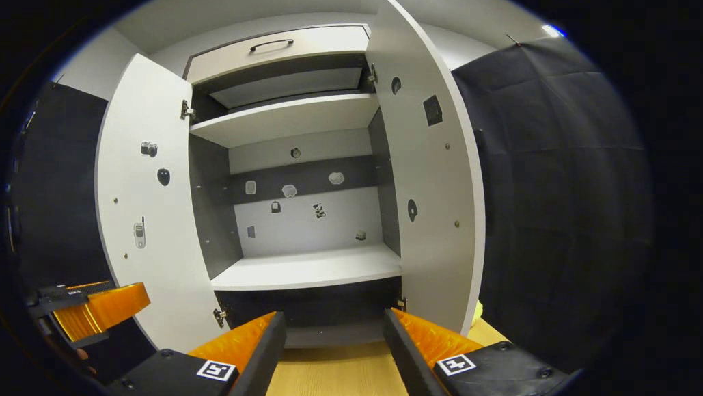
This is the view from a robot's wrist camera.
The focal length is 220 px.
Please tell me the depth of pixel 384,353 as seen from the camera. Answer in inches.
~19.6 inches
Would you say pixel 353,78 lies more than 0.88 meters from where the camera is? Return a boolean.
false
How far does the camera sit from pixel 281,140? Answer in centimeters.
~68.8 centimeters
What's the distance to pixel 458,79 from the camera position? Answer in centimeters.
~95.2 centimeters
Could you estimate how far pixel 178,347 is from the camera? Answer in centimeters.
~23.2 centimeters
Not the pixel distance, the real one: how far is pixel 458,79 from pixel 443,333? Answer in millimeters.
~1327 millimeters
